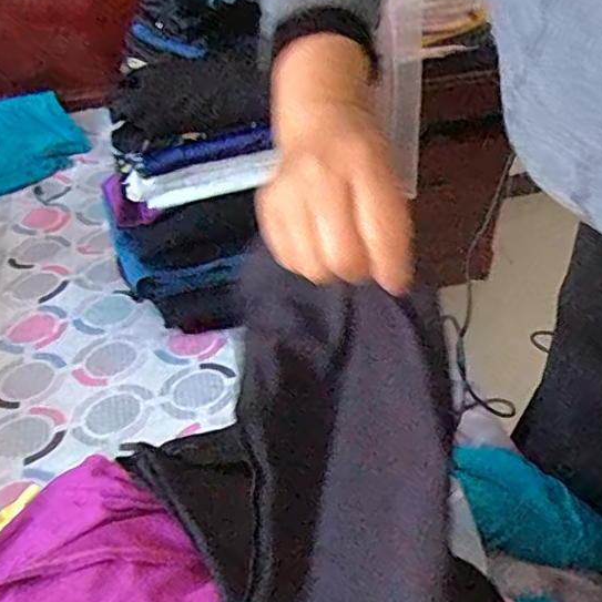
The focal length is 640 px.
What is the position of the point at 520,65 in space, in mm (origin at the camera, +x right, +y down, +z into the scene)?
(85, -91, 255)

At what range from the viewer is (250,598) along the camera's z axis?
357mm

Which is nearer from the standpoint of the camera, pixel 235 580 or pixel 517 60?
pixel 517 60

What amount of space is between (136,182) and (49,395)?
29.8 centimetres

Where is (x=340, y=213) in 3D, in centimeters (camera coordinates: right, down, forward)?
(1.8, -4.0, 29.8)

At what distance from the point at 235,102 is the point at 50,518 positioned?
0.604m

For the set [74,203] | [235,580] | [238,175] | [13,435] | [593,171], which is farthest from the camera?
[74,203]

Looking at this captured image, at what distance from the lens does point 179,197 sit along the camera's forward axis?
2.730 ft

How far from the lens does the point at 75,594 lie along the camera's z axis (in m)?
0.463

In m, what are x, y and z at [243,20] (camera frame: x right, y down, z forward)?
(-0.080, -0.387, 0.898)

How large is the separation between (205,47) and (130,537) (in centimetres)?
66.4

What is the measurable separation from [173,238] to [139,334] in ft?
0.501

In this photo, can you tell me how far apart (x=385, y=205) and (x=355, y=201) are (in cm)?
1.4

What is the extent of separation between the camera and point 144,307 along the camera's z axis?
93.5cm

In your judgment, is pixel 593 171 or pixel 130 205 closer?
pixel 593 171

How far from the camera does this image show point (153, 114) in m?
0.871

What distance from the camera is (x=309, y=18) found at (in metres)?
0.387

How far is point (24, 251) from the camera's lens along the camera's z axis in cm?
105.9

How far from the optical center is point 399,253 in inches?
11.86

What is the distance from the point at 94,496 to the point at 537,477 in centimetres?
45.8

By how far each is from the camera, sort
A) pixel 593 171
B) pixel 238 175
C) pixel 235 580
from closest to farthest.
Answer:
1. pixel 593 171
2. pixel 235 580
3. pixel 238 175

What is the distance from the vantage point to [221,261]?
2.825ft

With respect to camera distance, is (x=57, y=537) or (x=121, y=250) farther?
(x=121, y=250)
